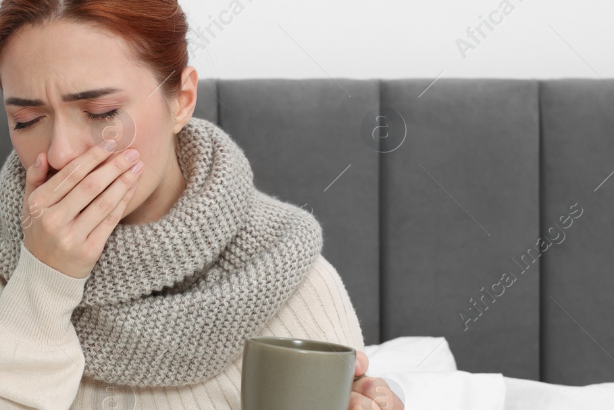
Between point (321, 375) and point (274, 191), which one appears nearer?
point (321, 375)

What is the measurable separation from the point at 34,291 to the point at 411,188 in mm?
735

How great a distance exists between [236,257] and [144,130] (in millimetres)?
209

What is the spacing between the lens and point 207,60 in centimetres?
148

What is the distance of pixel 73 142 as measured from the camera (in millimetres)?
910

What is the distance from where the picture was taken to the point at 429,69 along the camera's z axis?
154 cm

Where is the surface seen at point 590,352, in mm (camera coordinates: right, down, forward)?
(494, 259, 1437)

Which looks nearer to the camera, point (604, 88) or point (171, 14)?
point (171, 14)

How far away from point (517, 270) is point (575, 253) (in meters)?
0.11

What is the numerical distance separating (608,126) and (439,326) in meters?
0.45

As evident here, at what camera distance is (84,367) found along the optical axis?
3.34ft

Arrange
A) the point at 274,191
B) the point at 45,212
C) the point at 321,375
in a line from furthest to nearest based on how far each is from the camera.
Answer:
the point at 274,191 → the point at 45,212 → the point at 321,375

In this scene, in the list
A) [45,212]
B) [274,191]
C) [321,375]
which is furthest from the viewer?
[274,191]

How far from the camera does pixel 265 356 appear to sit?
69cm

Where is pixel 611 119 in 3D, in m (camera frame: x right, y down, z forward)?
(0.52, -0.15, 1.46)

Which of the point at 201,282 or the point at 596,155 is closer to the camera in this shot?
the point at 201,282

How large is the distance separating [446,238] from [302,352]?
797 millimetres

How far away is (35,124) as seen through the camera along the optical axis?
0.93m

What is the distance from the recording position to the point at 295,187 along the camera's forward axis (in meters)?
1.41

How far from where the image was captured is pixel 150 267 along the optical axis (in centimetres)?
100

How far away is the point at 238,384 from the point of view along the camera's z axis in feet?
3.46

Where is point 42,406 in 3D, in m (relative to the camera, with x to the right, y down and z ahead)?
(-0.30, 0.23, 0.89)

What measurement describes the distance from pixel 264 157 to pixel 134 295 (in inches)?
18.3
